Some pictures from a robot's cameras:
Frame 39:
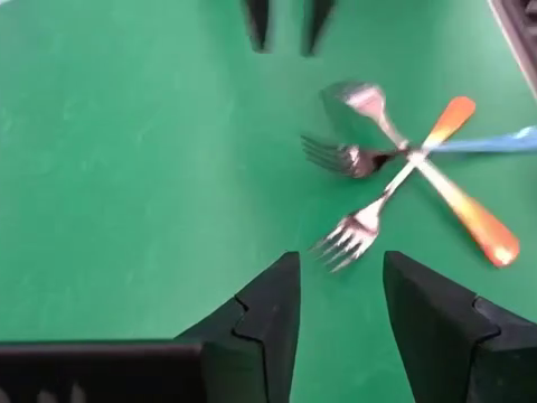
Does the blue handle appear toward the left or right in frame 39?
Right
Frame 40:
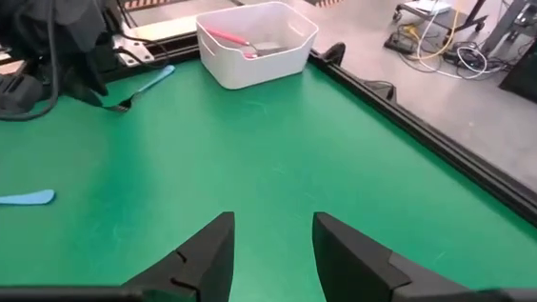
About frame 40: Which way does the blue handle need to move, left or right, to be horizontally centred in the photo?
Right
